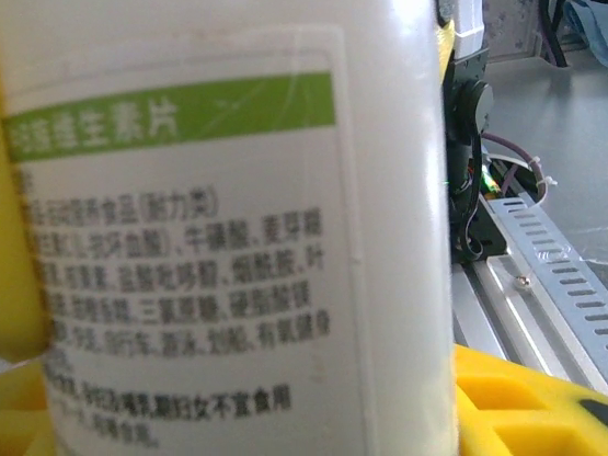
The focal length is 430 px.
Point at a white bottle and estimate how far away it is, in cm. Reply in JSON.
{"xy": [224, 110], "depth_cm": 4.2}
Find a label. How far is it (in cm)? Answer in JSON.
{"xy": [182, 175], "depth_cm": 4.2}
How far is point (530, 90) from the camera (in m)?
0.56
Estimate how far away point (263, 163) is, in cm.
4.3
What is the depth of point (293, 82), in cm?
4.3
